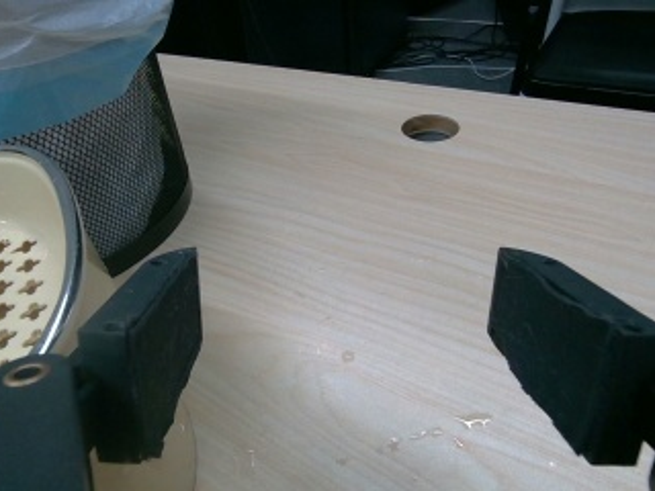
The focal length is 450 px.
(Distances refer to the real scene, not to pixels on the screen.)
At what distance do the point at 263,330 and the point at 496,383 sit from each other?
0.406 feet

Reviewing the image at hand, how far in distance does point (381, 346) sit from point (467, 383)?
0.149 feet

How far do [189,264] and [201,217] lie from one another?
25.4 centimetres

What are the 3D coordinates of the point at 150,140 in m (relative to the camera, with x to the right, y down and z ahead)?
(-0.118, -0.070, 0.289)

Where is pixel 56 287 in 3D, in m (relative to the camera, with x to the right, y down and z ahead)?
(-0.089, 0.014, 0.141)

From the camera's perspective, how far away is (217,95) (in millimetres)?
500

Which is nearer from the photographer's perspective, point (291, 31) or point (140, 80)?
point (140, 80)

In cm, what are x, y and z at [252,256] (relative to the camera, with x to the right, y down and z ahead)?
(-5.0, 0.8, 29.7)

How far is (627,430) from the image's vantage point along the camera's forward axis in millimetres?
71

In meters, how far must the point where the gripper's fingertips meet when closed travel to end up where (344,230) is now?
0.20

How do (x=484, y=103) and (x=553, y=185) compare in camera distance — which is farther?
(x=484, y=103)

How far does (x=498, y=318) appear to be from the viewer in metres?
0.10

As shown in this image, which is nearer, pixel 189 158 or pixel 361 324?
pixel 361 324

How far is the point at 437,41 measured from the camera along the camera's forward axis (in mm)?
2181

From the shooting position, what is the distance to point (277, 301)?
266mm

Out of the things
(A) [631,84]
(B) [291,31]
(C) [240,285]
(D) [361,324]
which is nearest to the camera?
(D) [361,324]

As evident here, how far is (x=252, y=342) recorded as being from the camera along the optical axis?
0.24 metres

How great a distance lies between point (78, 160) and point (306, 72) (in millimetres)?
342

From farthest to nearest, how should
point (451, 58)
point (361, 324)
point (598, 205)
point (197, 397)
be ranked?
1. point (451, 58)
2. point (598, 205)
3. point (361, 324)
4. point (197, 397)

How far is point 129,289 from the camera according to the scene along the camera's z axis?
7.7 centimetres

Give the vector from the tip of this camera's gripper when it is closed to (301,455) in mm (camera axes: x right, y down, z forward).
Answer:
(-15, 87, 85)

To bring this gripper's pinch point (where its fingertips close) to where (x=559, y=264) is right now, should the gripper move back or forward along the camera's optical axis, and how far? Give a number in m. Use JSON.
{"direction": "back", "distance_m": 0.023}

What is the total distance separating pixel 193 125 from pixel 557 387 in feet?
1.43

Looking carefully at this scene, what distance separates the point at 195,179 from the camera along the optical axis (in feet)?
1.23

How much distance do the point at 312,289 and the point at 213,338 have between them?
6.5cm

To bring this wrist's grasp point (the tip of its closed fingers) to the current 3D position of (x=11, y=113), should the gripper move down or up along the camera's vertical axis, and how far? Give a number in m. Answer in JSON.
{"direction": "up", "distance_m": 0.064}

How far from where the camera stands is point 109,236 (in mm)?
279
